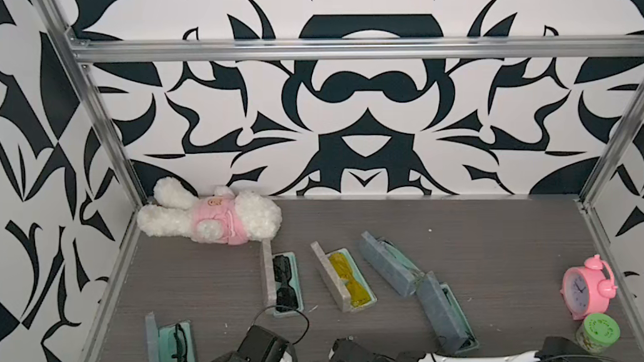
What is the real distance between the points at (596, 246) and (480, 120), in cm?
43.4
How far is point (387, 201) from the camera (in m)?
1.276
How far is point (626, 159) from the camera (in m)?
1.123
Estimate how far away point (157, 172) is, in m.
1.187
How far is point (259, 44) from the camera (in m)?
0.955
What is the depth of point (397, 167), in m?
1.209
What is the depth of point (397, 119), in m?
1.093
